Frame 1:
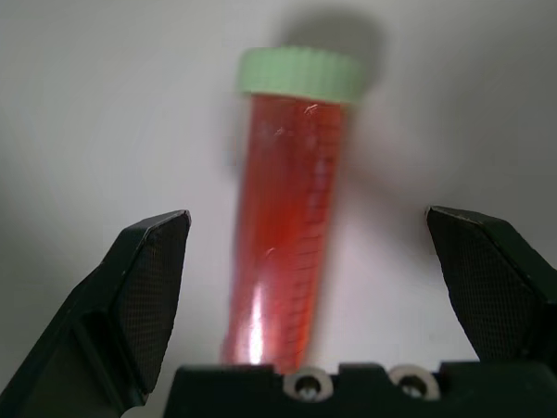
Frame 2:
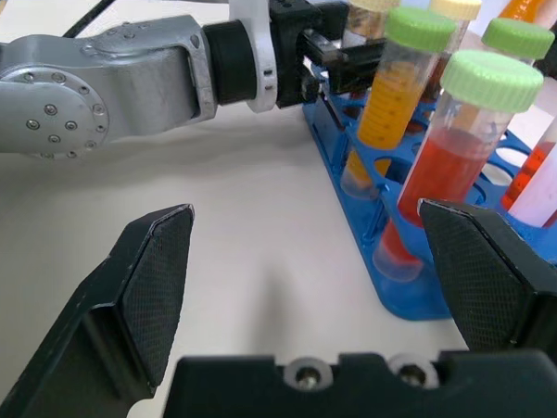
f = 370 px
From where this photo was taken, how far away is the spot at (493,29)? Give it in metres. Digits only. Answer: 0.195
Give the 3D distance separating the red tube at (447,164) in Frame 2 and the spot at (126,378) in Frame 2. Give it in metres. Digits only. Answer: 0.133
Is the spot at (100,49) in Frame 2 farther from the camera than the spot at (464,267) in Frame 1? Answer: yes
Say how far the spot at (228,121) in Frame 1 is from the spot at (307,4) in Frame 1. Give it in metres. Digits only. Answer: 0.045
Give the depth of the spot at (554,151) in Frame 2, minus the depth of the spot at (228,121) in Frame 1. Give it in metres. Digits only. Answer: 0.035
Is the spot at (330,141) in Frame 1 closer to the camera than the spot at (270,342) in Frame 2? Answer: yes
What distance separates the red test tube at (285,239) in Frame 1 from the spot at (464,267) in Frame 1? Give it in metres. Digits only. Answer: 0.045
